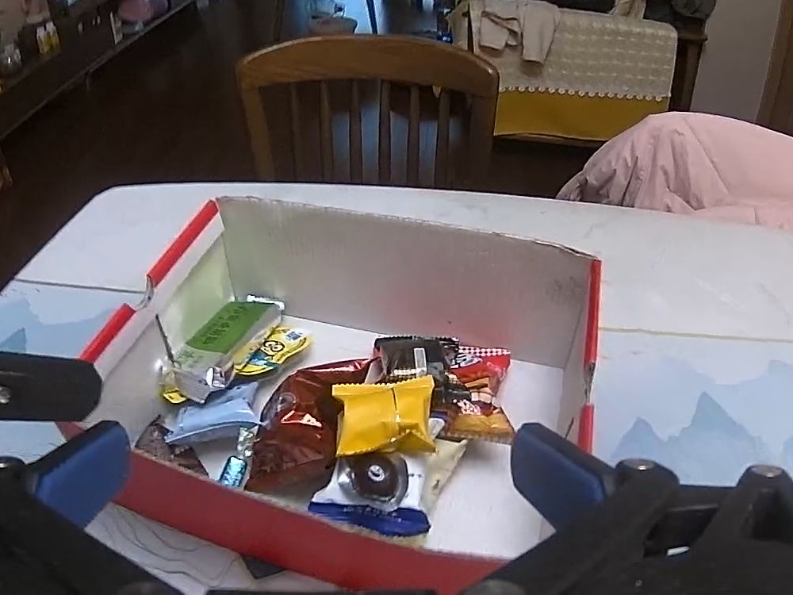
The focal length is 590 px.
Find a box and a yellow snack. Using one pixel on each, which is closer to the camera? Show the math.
Box: at (355, 277), depth ≈ 43.1 cm
Yellow snack: at (385, 416), depth ≈ 29.9 cm
Comparison: 29.9 < 43.1
Closer to the camera: yellow snack
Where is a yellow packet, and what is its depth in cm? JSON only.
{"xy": [285, 342], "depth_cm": 44.0}
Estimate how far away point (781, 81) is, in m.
1.595
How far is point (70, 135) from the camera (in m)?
2.572
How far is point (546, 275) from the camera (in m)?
0.370
